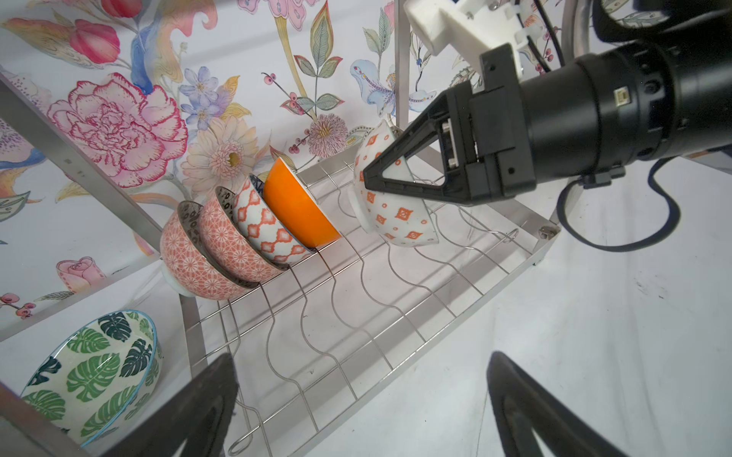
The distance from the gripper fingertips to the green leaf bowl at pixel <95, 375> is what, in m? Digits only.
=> 0.367
